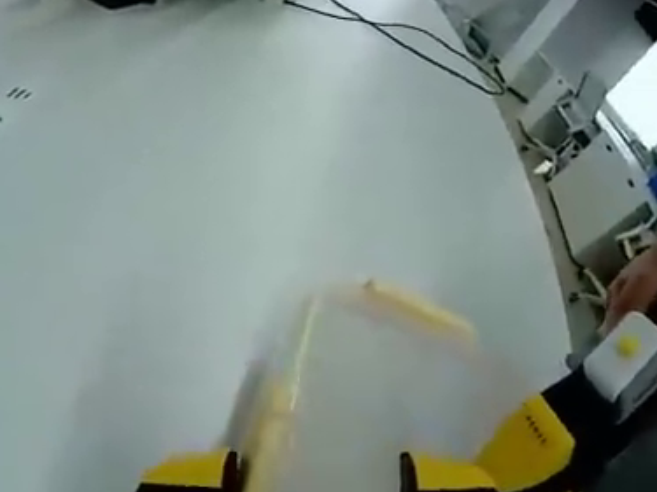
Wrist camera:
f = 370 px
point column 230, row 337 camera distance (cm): 19.5
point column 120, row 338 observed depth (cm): 16.7
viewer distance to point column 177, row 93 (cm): 29.2
